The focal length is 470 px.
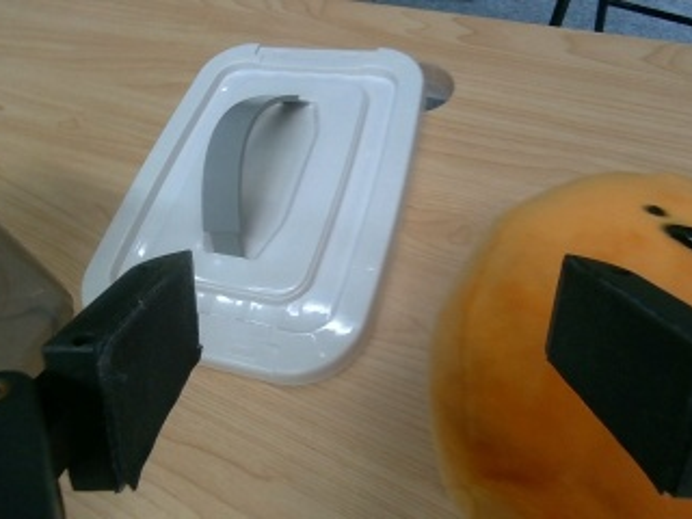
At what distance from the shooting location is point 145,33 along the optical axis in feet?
1.310

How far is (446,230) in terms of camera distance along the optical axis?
264mm

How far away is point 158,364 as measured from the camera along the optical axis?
7.9 centimetres

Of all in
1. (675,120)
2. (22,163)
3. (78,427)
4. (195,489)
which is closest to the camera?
(78,427)

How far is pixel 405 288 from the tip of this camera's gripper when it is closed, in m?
0.139

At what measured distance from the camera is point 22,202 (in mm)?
315

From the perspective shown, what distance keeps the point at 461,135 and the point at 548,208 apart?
6.01 inches

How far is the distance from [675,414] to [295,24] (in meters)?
0.384

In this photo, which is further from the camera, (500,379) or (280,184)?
(280,184)

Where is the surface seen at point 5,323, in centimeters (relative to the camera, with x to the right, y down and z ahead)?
(-19.9, 3.7, 26.4)

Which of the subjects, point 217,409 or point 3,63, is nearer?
point 217,409

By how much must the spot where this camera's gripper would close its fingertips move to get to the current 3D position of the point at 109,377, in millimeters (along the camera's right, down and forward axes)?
(-37, 10, -48)

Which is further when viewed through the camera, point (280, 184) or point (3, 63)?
point (3, 63)

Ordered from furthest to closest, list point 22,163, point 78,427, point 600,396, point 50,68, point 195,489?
1. point 50,68
2. point 22,163
3. point 195,489
4. point 600,396
5. point 78,427

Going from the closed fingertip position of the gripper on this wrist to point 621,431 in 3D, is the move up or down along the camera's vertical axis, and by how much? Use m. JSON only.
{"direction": "down", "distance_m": 0.023}

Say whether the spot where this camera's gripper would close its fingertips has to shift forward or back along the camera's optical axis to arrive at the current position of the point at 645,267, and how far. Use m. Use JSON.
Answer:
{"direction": "forward", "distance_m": 0.020}

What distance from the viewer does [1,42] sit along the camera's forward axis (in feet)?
1.389

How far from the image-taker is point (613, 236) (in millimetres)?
141

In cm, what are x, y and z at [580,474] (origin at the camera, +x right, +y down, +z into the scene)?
(6.0, 5.5, 12.2)

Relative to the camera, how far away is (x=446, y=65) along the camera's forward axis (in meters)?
0.332

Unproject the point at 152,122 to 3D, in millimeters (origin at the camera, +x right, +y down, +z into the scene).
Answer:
(-143, -102, 341)

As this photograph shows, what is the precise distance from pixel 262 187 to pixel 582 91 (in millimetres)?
212

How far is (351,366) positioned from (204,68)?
0.839 feet

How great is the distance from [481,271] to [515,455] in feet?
0.186

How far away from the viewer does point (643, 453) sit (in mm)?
77

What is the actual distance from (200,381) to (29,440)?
19.2 cm

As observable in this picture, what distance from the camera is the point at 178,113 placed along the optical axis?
0.331 metres
